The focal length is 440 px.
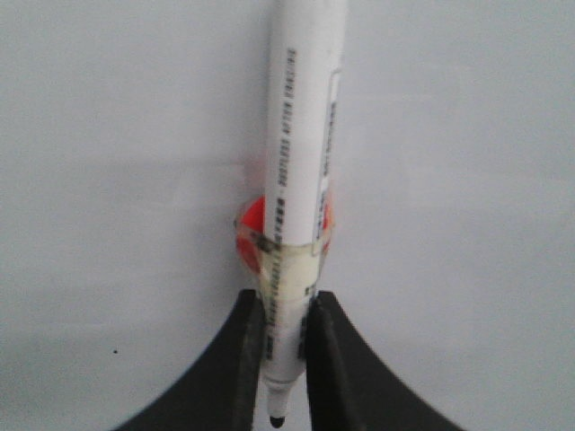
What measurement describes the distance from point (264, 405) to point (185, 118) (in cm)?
13.4

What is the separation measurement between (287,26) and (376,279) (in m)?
0.099

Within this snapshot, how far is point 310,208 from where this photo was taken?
9.4cm

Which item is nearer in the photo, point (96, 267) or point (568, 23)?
point (568, 23)

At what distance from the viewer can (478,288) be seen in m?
0.154

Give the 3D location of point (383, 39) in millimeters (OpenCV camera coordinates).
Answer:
(23, -39, 108)

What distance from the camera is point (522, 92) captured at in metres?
0.115

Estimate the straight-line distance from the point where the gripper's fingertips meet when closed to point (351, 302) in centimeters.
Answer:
4.8

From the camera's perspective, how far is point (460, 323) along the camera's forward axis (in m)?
0.164

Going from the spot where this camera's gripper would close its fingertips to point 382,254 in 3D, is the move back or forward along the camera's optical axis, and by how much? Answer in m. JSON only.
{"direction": "forward", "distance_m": 0.029}

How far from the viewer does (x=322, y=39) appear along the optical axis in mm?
78

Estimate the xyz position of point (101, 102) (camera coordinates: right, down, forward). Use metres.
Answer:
(-0.049, -0.025, 0.118)

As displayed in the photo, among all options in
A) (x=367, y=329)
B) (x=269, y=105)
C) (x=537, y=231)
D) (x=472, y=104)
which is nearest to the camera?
(x=269, y=105)

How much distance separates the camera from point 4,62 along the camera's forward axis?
0.112 m

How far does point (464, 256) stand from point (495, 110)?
51mm

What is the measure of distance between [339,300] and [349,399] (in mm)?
89

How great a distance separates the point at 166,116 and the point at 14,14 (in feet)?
0.135

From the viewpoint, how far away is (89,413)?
0.648ft

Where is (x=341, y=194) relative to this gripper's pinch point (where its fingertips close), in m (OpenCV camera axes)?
(0.017, -0.034, 0.016)

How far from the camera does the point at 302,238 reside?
3.83 inches

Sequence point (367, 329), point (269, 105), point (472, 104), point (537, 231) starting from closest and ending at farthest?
1. point (269, 105)
2. point (472, 104)
3. point (537, 231)
4. point (367, 329)

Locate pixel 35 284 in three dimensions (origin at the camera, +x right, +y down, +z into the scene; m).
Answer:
(-0.087, 0.030, 0.154)

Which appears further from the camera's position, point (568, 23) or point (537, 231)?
point (537, 231)

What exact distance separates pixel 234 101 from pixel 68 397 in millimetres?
155

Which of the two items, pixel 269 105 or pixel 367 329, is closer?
pixel 269 105

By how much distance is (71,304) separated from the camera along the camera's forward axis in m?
0.160

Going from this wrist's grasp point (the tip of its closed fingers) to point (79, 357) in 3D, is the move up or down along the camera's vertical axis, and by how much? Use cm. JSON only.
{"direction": "down", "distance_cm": 3.0}
